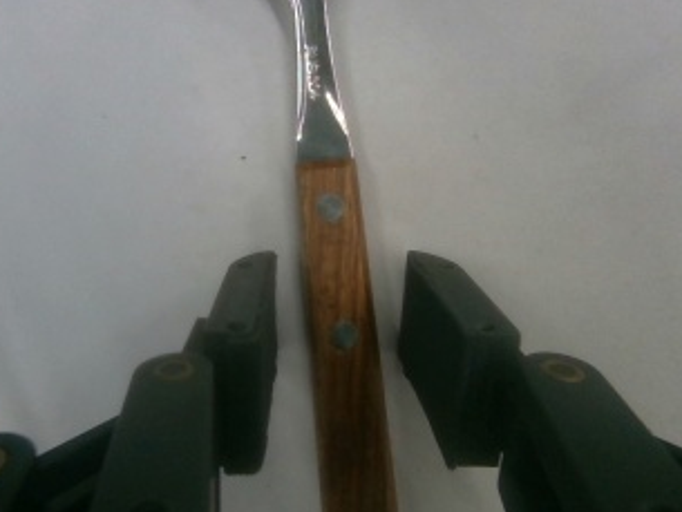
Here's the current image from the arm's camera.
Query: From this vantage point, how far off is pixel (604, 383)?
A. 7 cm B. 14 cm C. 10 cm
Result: A
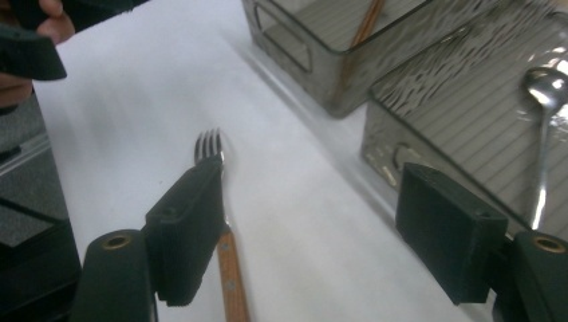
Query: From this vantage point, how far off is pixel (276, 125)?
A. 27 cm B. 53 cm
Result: A
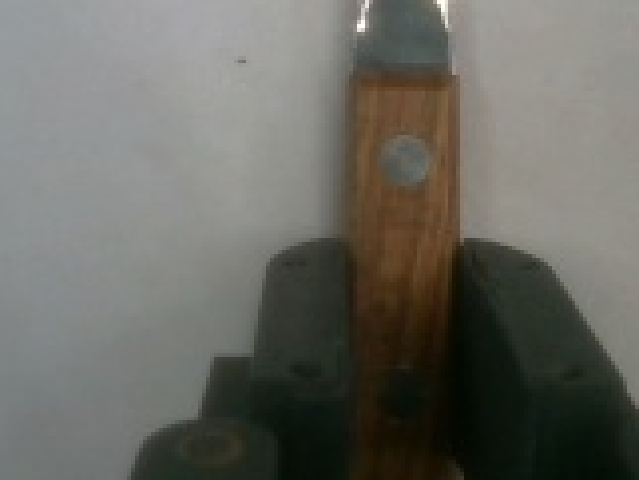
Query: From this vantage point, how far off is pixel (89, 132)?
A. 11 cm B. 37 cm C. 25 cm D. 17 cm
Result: A
